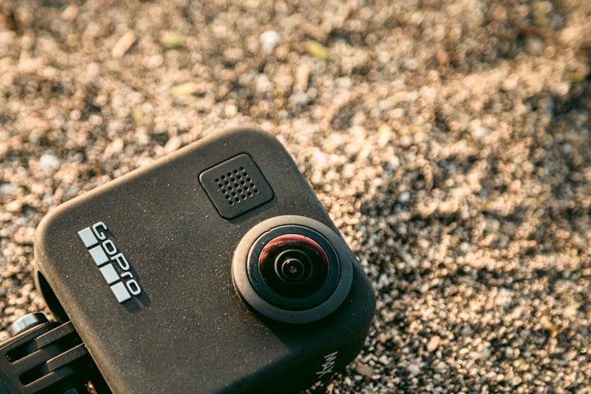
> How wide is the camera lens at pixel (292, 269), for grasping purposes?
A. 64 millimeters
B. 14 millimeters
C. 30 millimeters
C
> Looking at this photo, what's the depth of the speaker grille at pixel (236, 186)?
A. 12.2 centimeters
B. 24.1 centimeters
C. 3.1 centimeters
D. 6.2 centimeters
B
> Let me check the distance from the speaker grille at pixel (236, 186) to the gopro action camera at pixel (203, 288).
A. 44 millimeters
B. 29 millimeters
B
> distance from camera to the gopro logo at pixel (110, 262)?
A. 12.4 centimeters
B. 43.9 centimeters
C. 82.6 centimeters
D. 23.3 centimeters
D
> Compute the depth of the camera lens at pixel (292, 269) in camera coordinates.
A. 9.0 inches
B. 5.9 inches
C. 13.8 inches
A
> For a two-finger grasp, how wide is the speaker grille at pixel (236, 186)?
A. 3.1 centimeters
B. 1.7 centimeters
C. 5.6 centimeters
B
